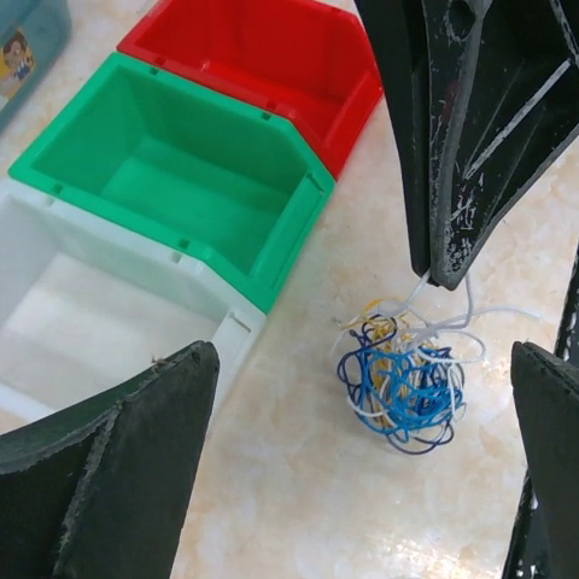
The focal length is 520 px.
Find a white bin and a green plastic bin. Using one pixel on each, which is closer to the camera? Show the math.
White bin: pixel (53, 300), depth ≈ 37.4 cm
Green plastic bin: pixel (192, 168), depth ≈ 42.8 cm
Depths: 37.4 < 42.8
Answer: white bin
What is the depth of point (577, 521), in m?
0.102
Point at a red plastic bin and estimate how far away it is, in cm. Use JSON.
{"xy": [280, 53], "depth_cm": 45.7}
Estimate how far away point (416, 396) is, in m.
0.350
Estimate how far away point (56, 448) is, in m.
0.076
